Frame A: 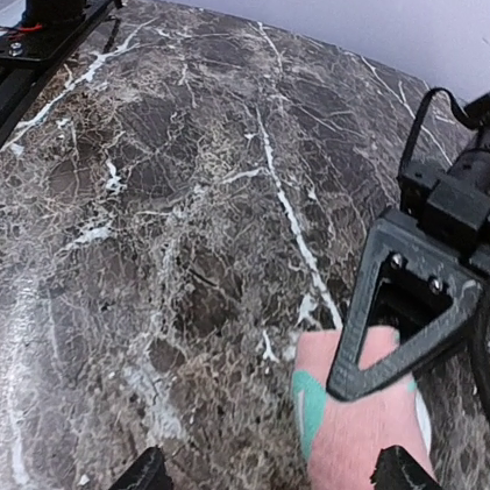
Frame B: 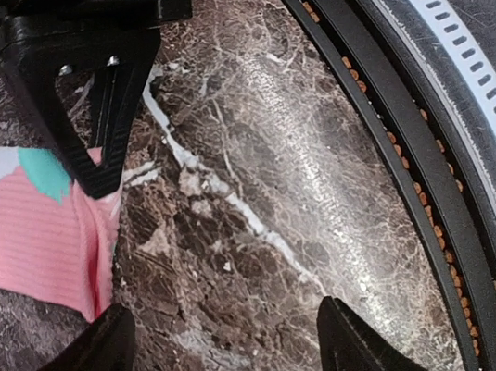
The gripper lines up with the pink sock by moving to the left.
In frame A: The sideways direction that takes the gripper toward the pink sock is right.
